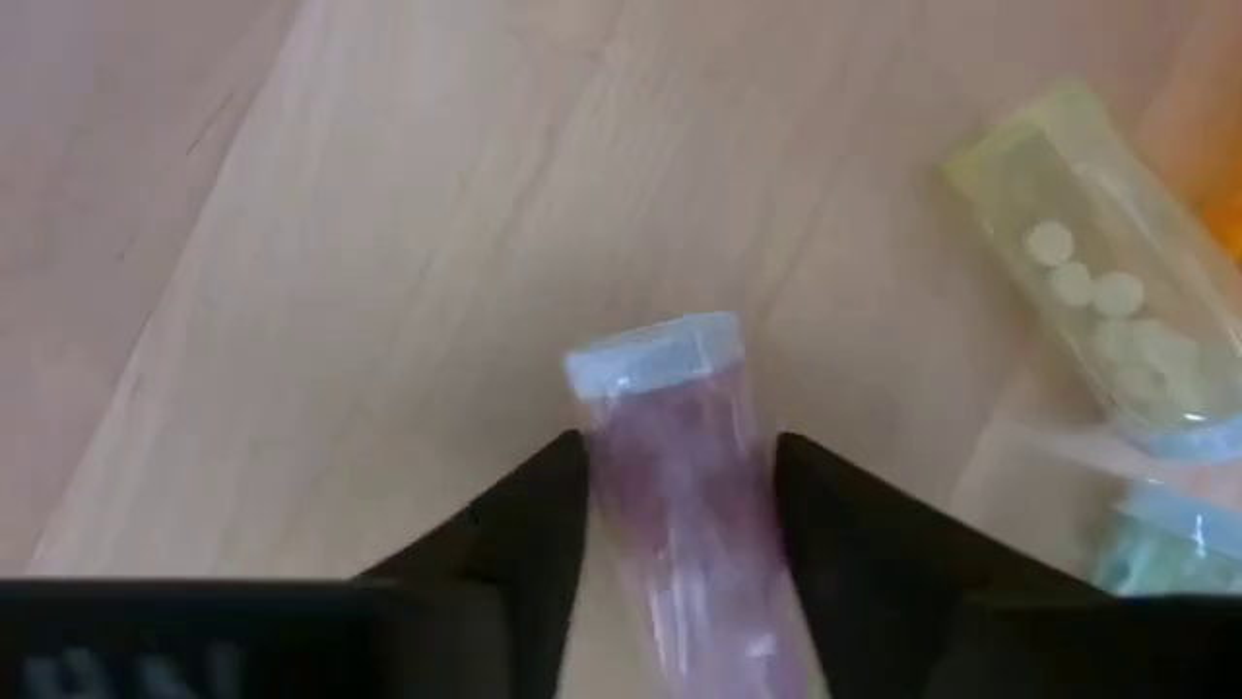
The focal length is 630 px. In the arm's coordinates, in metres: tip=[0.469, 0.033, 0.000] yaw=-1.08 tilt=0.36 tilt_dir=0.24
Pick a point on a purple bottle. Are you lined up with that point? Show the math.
Purple bottle: at (676, 484)
Where the gripper would land: (684, 465)
Error right in the picture ~ -0.002 m
Error up in the picture ~ -0.002 m
Picture right, in the arm's axes = (cos(yaw), sin(yaw)) = (cos(-1.08), sin(-1.08)) = (0.471, -0.882)
Picture up, in the arm's axes = (-sin(yaw), cos(yaw)) = (0.882, 0.471)
Move = error right * picture right + error up * picture up = -0.002 * (0.471, -0.882) + (-0.002) * (0.882, 0.471) = (-0.003, 0.001) m
Target = tip + move = (0.469, 0.033) + (-0.003, 0.001) = (0.466, 0.034) m
Length of the move = sqrt((-0.003)**2 + 0.001**2) = 0.003 m
Lined up (within 0.02 m)? 0.003 < 0.02, so yes
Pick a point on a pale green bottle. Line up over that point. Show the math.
Pale green bottle: at (1107, 272)
Where the gripper would land: (684, 465)
Error right in the picture ~ 0.073 m
Error up in the picture ~ 0.032 m
Picture right, in the arm's axes = (cos(yaw), sin(yaw)) = (cos(-1.08), sin(-1.08)) = (0.471, -0.882)
Picture up, in the arm's axes = (-sin(yaw), cos(yaw)) = (0.882, 0.471)
Move = error right * picture right + error up * picture up = 0.073 * (0.471, -0.882) + 0.032 * (0.882, 0.471) = (0.063, -0.049) m
Target = tip + move = (0.469, 0.033) + (0.063, -0.049) = (0.532, -0.016) m
Length of the move = sqrt(0.063**2 + (-0.049)**2) = 0.080 m
Lined up before the move (within 0.02 m)? 0.080 >= 0.02, so no
